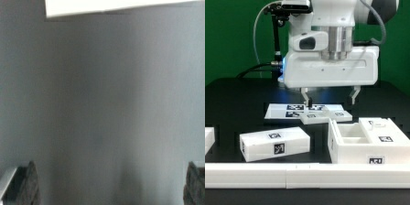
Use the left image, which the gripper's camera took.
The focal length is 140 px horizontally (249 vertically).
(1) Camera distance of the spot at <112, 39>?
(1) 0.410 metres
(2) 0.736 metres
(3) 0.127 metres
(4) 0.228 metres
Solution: (3)
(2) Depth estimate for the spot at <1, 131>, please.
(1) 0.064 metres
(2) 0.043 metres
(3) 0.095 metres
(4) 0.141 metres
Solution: (4)
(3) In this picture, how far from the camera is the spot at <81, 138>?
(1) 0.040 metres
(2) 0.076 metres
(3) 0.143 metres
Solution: (3)
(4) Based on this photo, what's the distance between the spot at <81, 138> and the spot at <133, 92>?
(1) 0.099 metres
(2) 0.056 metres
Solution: (2)
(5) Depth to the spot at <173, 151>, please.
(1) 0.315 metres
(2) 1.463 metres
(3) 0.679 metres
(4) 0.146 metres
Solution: (4)
